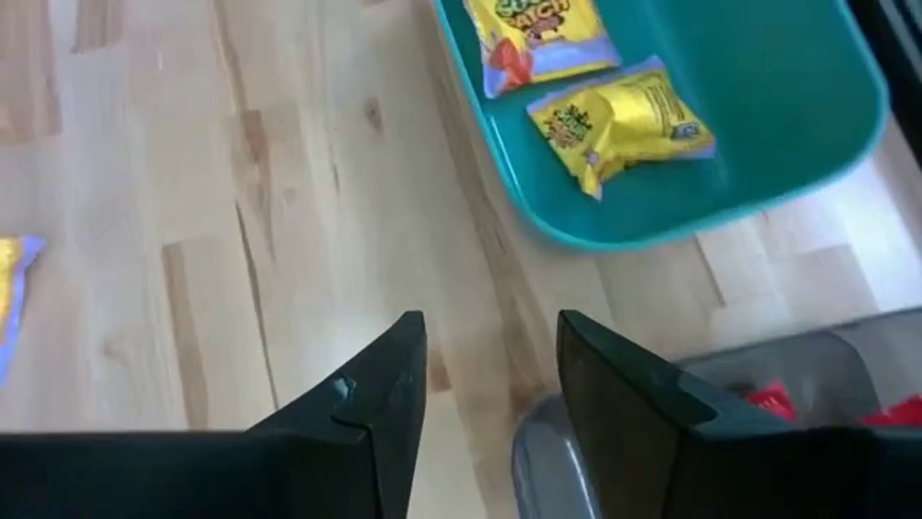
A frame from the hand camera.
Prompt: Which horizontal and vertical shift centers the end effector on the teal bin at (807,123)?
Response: 13.7 cm right, 4.0 cm up.

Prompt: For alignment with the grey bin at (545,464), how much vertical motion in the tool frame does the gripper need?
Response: 11.5 cm down.

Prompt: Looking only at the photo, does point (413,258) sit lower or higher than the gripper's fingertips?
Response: Higher.

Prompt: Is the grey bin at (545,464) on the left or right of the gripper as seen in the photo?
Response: Right.

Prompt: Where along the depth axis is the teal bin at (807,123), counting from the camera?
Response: About 19.5 cm.

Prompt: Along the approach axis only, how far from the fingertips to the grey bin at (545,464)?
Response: About 7.8 cm.

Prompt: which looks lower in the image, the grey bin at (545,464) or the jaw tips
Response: The grey bin at (545,464).

